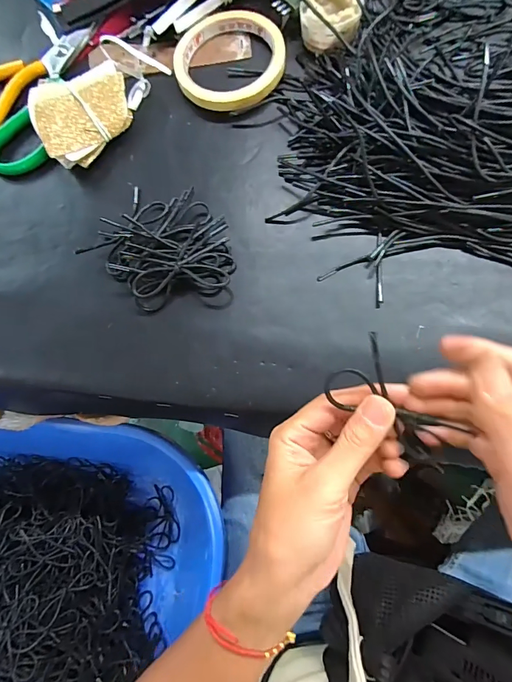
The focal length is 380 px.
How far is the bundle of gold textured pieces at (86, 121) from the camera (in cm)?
31.6
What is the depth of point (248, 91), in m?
0.318
